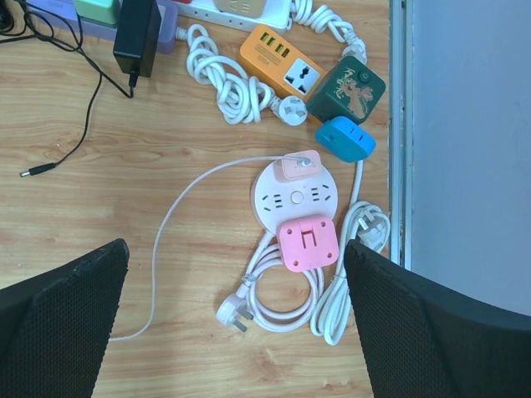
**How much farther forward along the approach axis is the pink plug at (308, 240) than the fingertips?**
roughly 14.4 cm

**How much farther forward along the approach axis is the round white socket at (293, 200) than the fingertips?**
roughly 18.8 cm

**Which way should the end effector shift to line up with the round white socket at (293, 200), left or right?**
right

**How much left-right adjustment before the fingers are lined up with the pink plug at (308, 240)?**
right by 7.1 cm

